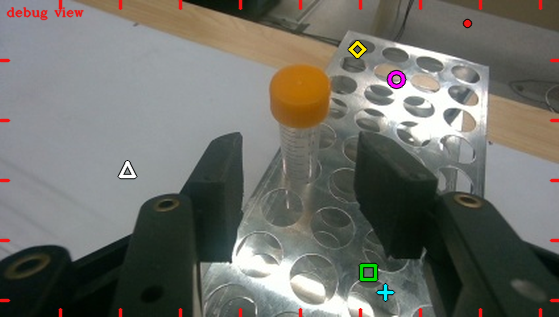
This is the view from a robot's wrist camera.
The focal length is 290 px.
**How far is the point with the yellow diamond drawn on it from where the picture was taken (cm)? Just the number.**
20

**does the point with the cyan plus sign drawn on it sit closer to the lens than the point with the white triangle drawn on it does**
Yes.

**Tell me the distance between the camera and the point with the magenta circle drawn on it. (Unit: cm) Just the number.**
18

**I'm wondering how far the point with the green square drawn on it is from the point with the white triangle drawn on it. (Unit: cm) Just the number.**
19

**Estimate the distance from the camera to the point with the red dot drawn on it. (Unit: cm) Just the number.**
172

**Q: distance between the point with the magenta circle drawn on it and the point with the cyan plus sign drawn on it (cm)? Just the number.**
13

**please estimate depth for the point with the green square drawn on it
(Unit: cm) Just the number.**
11

